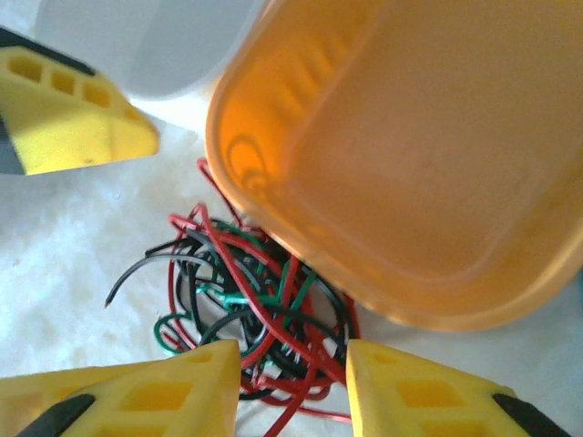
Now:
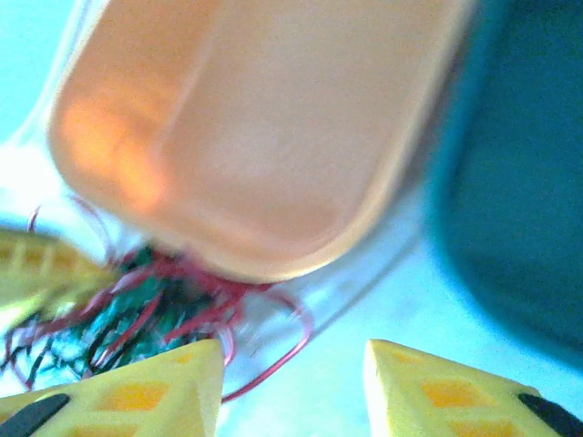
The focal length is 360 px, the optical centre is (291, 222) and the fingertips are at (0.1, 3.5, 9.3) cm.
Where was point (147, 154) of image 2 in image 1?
[280, 147]
